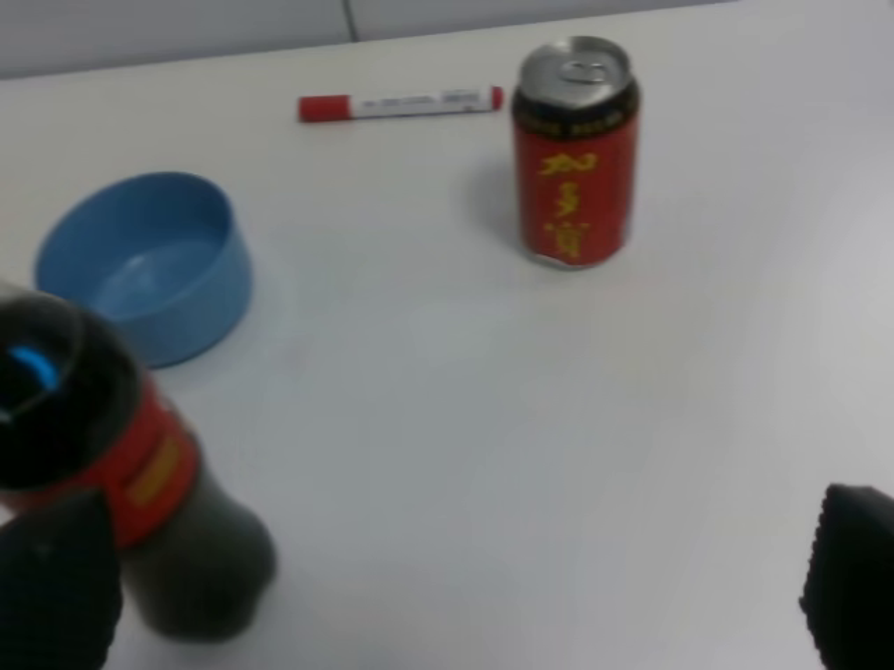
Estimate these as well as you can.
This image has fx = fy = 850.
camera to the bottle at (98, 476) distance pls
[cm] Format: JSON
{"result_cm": 26.0}
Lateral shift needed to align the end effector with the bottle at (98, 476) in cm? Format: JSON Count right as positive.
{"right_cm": -10.5}
